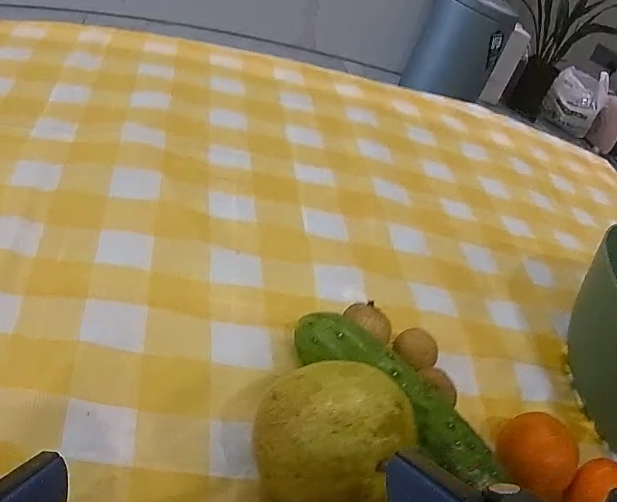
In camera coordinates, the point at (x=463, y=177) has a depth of 49.4 cm.
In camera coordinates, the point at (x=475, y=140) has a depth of 56.8 cm.
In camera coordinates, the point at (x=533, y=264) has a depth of 43.2 cm.
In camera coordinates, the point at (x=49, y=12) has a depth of 142.0 cm.
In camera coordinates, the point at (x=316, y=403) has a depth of 19.2 cm.
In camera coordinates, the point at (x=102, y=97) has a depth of 40.0 cm.
